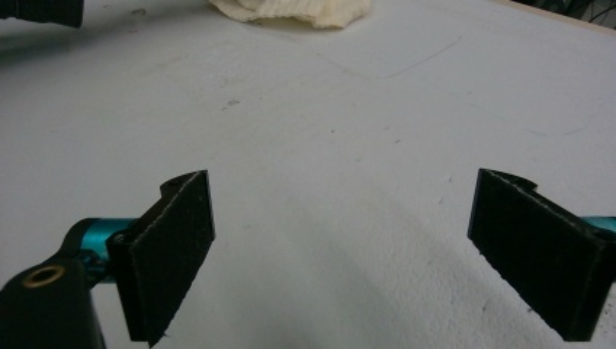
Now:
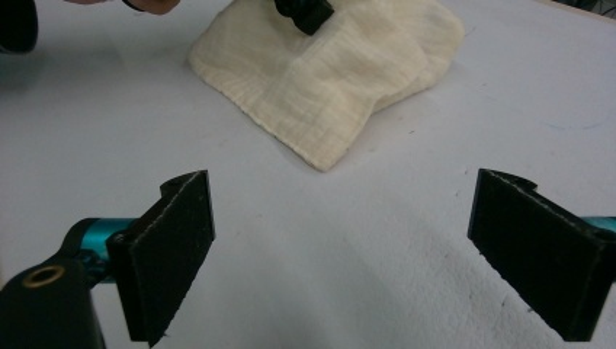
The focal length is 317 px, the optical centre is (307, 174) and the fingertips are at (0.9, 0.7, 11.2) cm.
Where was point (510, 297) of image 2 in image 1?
[492, 301]
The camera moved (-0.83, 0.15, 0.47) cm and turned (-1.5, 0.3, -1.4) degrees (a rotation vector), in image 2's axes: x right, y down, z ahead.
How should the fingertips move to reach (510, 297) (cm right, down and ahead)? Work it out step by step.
Same point in image 1: (492, 301)
Lens distortion: small
With the camera's turn undone = (492, 301) rotated by (1.5, -0.3, 1.4) degrees = (485, 295)
Parallax in x = 485 - 510 = -25 px
Pixels from centre = 485 - 307 = 178 px
Depth = (focal length · move right - pixels from centre · move ahead) / parallax = (317 · (-0.83) - 178 · 0.47) / (-25) = (-263.11 - 83.66) / (-25) = -346.77 / (-25) = 13.9 cm
Right of the camera = (x - centre x) · depth / focal length = (510 - 307) · 13.9 / 317 = 8.9 cm
Down from the camera = (y - centre y) · depth / focal length = (297 - 174) · 13.9 / 317 = 5.4 cm
From the fingertips = (right, down, depth) - fingertips = (8.9, 5.4, 13.9) - (0.9, 0.7, 11.2) = (8.0, 4.7, 2.7) cm
Would the fingertips close on that exact spot? no
